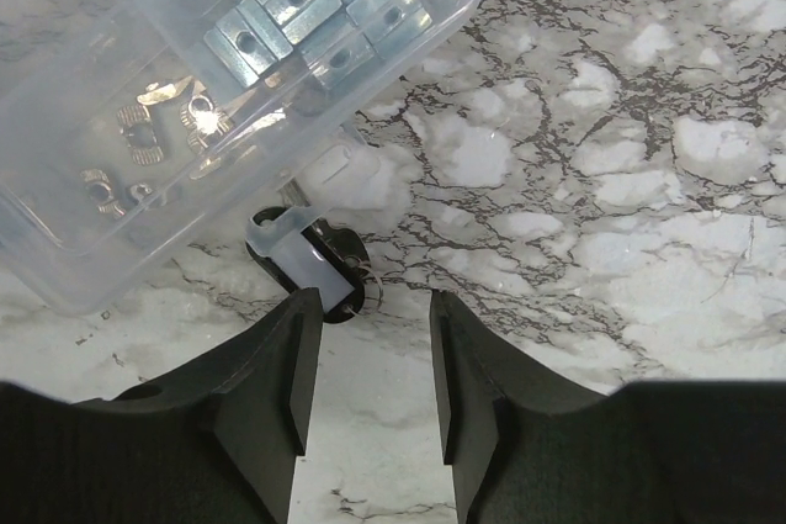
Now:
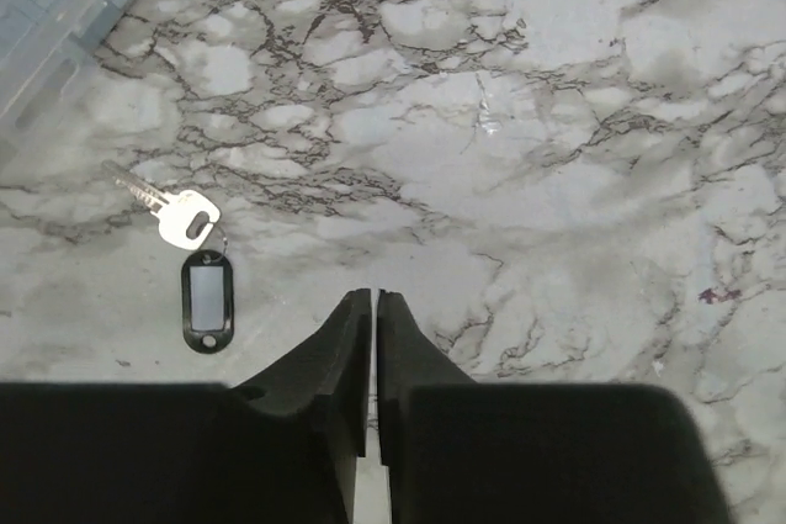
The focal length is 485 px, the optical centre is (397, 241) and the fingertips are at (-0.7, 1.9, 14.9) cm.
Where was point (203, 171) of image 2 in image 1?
[417, 269]
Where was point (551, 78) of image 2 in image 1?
out of view
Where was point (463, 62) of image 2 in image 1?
[744, 203]
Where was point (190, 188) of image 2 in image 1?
[397, 284]
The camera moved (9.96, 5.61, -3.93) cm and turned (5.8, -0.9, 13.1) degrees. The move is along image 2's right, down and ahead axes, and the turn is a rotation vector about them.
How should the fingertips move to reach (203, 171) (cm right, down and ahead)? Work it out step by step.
Match in image 1: (417, 269)
Lens distortion: small
Without the rotation = (417, 269) rotated by (-5.8, 0.9, -13.1) degrees = (436, 312)
Parallax in x = 436 - 203 = 233 px
Pixels from centre = 436 - 397 = 39 px
Depth = (focal length × move right - pixels from centre × move ahead) / parallax = (485 × 9.96 - 39 × (-3.93)) / 233 = (4830.6 - (-153.27)) / 233 = 4983.87 / 233 = 21.4 cm
Right of the camera = (x - centre x) × depth / focal length = (203 - 397) × 21.4 / 485 = -8.6 cm
Down from the camera = (y - centre y) × depth / focal length = (171 - 241) × 21.4 / 485 = -3.1 cm
From the fingertips = (right, down, depth) - fingertips = (-8.6, -3.1, 21.4) - (-0.7, 1.9, 14.9) = (-7.9, -5.0, 6.5) cm
Between the fingers? no
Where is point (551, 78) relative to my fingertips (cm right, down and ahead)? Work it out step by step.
Match in image 1: out of view, so can't triangulate
Estimated depth ≈ 22.8 cm
Right of the camera = (x - centre x) × depth / focal length = (551 - 397) × 22.8 / 485 = 7.2 cm
Down from the camera = (y - centre y) × depth / focal length = (78 - 241) × 22.8 / 485 = -7.7 cm
From the fingertips = (right, down, depth) - fingertips = (7.2, -7.7, 22.8) - (-0.7, 1.9, 14.9) = (7.9, -9.6, 7.9) cm
Between the fingers? no
